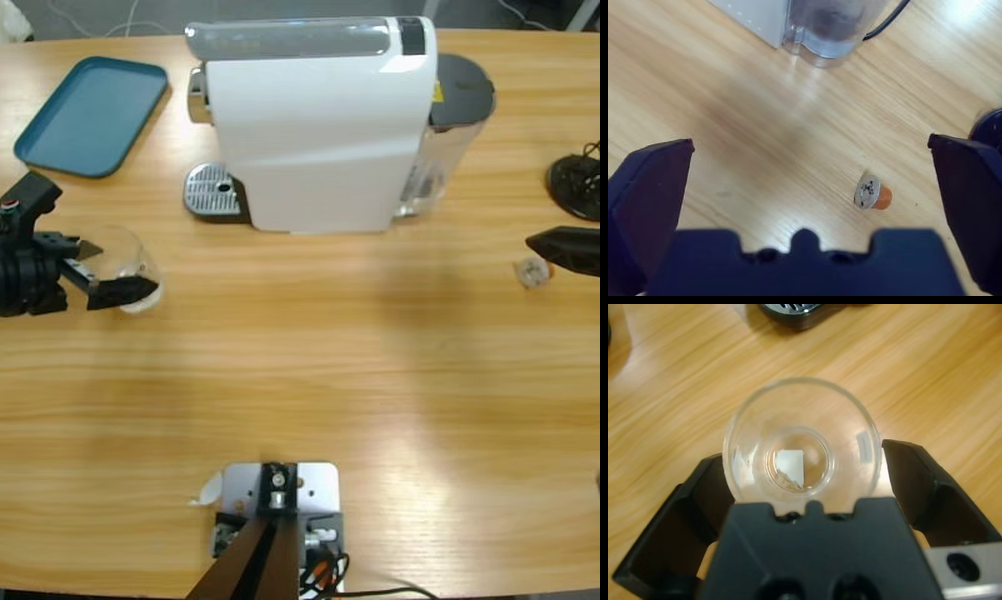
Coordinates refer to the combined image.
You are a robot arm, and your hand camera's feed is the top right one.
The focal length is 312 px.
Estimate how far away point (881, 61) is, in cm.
34.5
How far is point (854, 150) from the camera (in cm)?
33.0
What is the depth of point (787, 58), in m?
0.33
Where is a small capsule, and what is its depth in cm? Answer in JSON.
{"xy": [873, 190], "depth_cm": 32.2}
